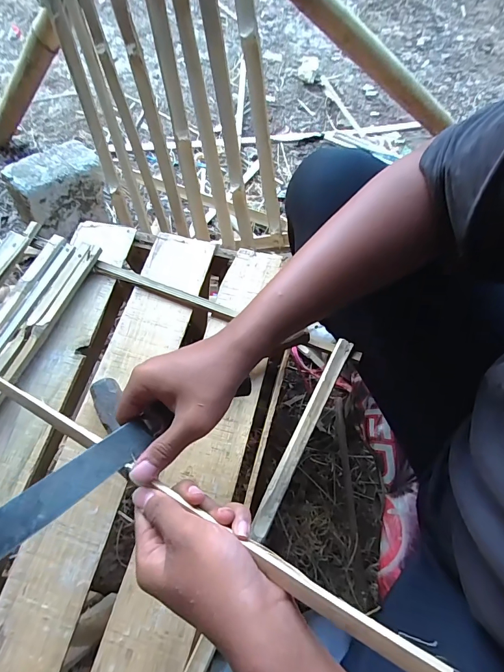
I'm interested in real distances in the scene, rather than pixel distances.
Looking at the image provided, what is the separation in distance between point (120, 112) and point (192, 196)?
20.9cm

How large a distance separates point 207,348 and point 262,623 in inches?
7.64

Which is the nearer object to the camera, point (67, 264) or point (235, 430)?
point (235, 430)

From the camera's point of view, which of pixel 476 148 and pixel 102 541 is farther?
pixel 102 541

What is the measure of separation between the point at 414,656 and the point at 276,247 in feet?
2.677

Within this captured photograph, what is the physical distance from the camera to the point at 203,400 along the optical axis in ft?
0.929

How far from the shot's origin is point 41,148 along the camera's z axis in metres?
1.035

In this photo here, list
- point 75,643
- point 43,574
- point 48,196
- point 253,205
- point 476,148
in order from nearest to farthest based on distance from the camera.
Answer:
point 476,148 → point 43,574 → point 75,643 → point 48,196 → point 253,205

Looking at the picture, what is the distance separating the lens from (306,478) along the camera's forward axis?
2.376ft

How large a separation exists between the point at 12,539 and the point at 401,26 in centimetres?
177.4

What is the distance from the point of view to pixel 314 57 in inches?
49.66

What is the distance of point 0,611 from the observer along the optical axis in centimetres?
35.1

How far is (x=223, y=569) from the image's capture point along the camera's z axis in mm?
215

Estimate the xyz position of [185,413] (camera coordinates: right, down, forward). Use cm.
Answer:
(-5.4, 6.3, 28.1)

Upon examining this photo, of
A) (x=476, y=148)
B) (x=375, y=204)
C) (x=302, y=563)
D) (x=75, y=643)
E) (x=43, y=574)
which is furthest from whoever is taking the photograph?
(x=302, y=563)

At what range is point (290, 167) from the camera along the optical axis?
1093 millimetres

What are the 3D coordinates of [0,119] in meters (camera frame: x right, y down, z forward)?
(-0.650, -0.555, 0.934)

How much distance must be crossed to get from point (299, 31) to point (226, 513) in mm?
1582

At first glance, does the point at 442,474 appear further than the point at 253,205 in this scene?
No

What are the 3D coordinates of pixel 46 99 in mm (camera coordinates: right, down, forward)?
(-649, -735, 1149)

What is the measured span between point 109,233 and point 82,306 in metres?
0.120

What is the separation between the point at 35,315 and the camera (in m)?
0.467

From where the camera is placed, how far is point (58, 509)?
24.8 cm
